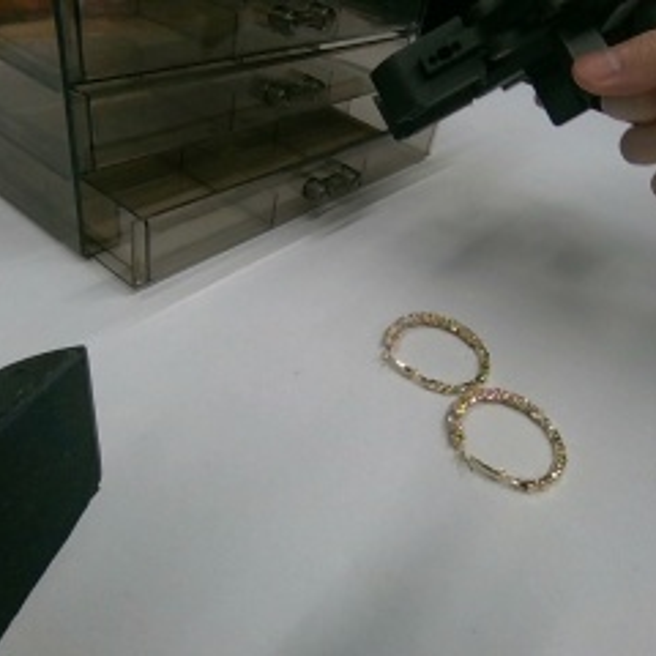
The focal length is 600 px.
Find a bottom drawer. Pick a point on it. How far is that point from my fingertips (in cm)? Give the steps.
Where the fingertips would meet: pixel (384, 367), depth ≈ 11.4 cm
Bottom drawer: pixel (220, 200), depth ≈ 25.3 cm
Ahead = object depth − fingertip depth = 25.3 − 11.4 = 13.9 cm
Right of the fingertips ≈ -5.8 cm
Down from the fingertips ≈ -6.2 cm
Distance = √(ahead² + right² + down²) = √(13.9² + (-5.8)² + (-6.2)²) = 16.3 cm
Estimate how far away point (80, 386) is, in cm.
7.9
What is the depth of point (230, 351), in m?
0.22
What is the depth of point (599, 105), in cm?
25.8
